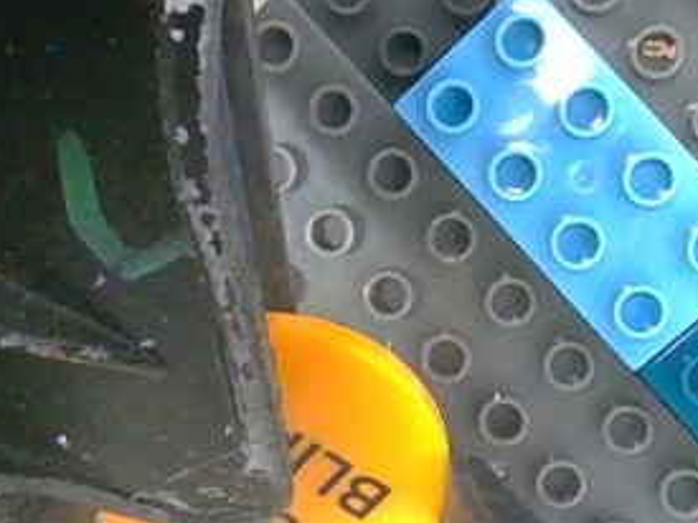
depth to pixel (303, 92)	20.8 centimeters
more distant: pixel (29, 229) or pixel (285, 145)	Pixel (285, 145)
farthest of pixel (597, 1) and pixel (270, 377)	Pixel (597, 1)
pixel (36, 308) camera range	10.1 centimeters
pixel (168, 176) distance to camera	9.3 centimeters
